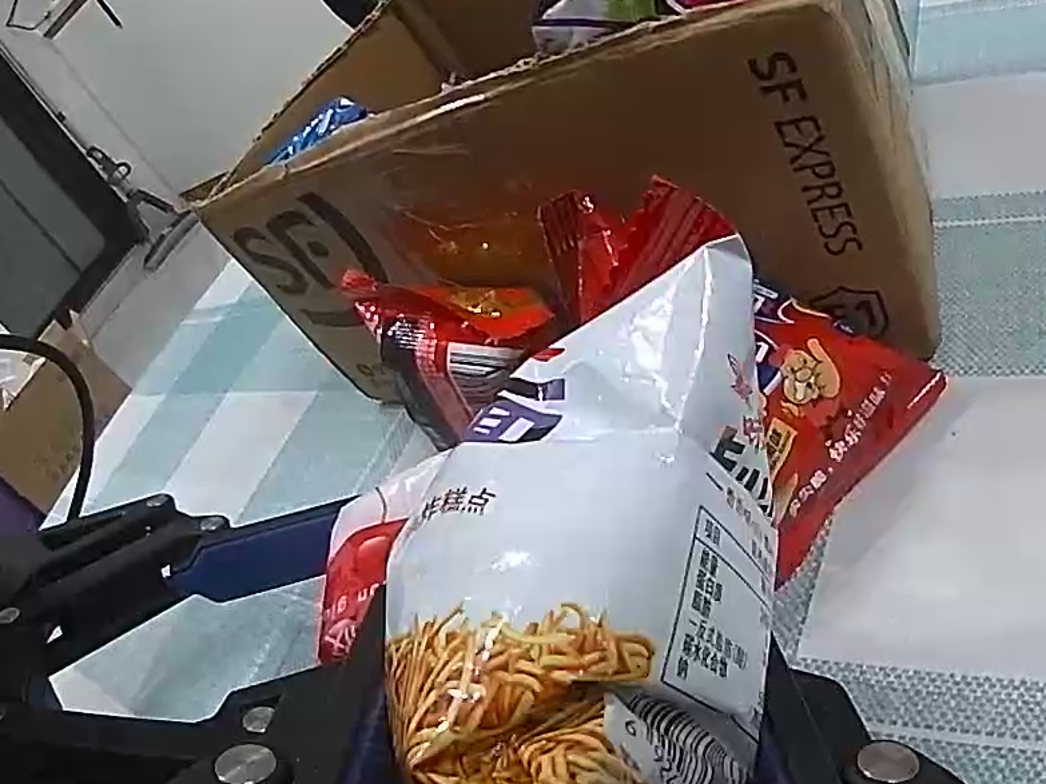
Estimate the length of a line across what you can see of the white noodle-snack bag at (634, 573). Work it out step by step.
Physical size ≈ 4.8 cm
Edges: (388, 597), (775, 560)
Size in the image = √((775 − 388)² + (597 − 560)²) = 389 px
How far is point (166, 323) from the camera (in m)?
2.03
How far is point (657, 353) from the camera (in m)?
0.10
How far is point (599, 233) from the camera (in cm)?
16.2
